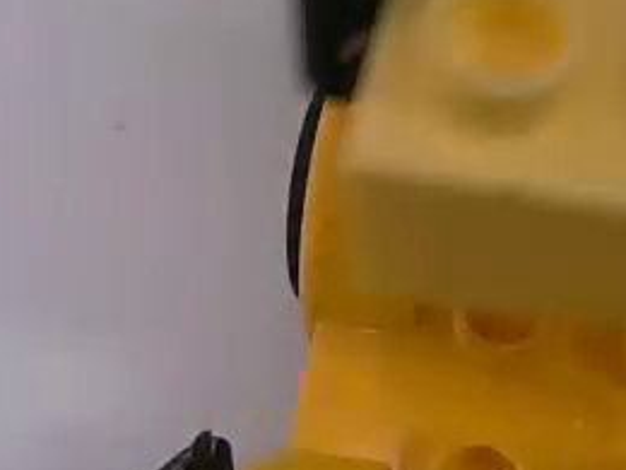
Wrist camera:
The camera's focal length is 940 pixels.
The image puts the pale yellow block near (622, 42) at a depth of 0.059 m.
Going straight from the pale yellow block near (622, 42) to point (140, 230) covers 0.079 m.
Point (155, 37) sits 0.140 m from the camera.
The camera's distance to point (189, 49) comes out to 0.137 m.
